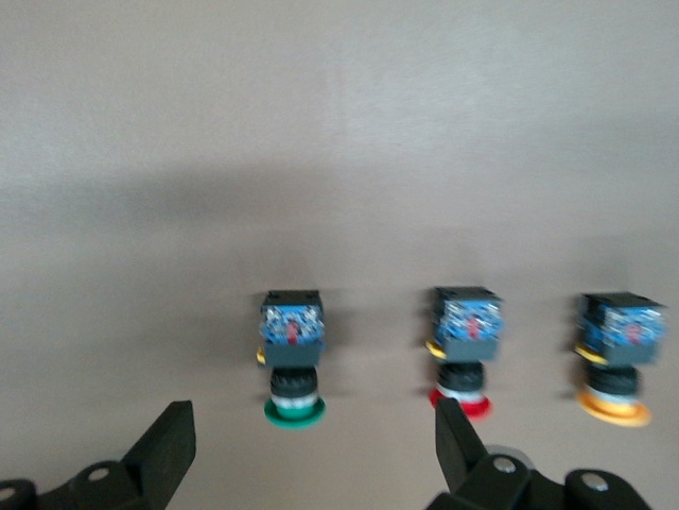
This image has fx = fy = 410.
For a straight-on approach to the yellow-capped button at (613,408), shift the end effector 18.3 cm right and 4.7 cm down.
Seen from the wrist camera, the green-capped button at (294,408) is offset from the fingertips by 1.7 cm left.
The range from the camera to the green-capped button at (294,408) is 24.5 cm.
The remaining forward travel before the fingers are even with the yellow-capped button at (613,408) is 8.7 cm.
